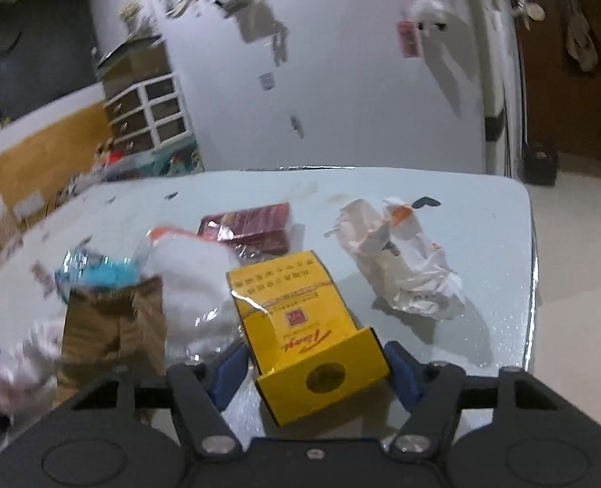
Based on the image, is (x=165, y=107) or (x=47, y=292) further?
(x=165, y=107)

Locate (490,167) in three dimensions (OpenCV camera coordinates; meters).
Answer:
(0.515, -0.221, 0.786)

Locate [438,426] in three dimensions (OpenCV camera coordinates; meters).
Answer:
(0.029, 0.038, 0.058)

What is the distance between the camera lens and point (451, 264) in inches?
8.24

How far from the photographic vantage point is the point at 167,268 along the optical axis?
0.210 m

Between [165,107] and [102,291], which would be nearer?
[102,291]

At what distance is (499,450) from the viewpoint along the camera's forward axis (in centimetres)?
4.4

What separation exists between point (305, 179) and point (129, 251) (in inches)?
9.65

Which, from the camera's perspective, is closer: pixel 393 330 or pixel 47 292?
pixel 393 330

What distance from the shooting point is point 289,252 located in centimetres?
27.8

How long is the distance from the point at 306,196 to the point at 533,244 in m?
0.242

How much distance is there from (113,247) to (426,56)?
0.801 m

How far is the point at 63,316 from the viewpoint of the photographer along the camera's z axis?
0.286 m

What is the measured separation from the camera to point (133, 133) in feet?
3.928

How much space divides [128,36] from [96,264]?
51.70 inches

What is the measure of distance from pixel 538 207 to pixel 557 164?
1.435 feet

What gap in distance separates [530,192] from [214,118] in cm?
185.0

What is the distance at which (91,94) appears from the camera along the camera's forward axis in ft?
4.468

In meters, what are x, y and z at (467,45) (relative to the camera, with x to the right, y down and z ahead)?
(0.393, -0.494, 0.623)

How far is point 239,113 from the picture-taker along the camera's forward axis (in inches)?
44.96

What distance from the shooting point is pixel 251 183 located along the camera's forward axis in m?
0.462

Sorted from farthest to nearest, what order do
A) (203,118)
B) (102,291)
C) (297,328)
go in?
(203,118)
(102,291)
(297,328)

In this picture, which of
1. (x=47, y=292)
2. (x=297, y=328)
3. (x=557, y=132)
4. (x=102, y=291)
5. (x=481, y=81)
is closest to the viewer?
(x=297, y=328)
